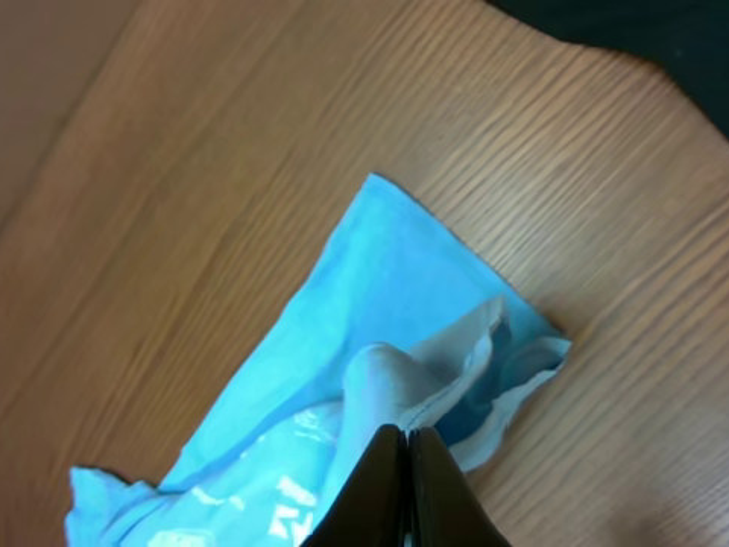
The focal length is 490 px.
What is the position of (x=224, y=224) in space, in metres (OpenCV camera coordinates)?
(-0.133, -0.047, 0.482)

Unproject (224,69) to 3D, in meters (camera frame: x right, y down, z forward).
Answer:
(-0.134, -0.197, 0.484)

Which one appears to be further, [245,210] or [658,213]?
[245,210]

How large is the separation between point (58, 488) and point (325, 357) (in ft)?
1.258

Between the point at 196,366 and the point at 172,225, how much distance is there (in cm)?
14.3

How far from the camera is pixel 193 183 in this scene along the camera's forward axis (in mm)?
499

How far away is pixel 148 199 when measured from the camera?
525 mm

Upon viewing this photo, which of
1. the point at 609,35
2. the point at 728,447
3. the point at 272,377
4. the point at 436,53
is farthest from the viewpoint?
the point at 272,377

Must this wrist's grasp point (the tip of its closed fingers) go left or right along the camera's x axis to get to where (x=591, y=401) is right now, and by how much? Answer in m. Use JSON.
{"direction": "right", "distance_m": 0.154}

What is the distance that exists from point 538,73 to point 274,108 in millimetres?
235

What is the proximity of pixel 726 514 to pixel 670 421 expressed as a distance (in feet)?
0.215

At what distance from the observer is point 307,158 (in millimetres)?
442

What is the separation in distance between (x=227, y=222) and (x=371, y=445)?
427 mm

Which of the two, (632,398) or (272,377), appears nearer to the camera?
(632,398)

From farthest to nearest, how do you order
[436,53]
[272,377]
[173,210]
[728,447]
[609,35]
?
1. [173,210]
2. [272,377]
3. [436,53]
4. [609,35]
5. [728,447]

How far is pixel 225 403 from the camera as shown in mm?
478

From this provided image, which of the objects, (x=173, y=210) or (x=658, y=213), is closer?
(x=658, y=213)

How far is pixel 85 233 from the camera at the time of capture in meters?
0.565

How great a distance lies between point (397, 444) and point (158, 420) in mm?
497

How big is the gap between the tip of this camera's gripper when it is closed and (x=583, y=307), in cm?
28.7

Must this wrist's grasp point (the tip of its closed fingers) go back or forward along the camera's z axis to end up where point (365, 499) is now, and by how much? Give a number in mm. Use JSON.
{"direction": "back", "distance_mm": 30}

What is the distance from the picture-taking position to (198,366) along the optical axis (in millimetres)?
495

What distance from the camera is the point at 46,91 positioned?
54.3 cm

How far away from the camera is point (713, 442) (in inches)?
11.94

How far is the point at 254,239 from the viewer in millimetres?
466

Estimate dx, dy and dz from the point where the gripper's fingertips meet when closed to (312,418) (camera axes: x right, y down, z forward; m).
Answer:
(-0.053, 0.092, 0.342)

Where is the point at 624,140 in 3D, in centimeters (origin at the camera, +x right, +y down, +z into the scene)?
(18.2, -9.3, 32.8)
